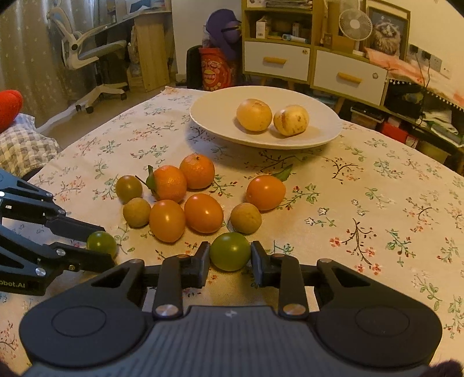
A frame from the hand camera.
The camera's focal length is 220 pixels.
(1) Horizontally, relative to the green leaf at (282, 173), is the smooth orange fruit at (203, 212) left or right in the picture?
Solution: Left.
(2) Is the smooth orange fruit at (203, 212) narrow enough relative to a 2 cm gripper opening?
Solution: No.
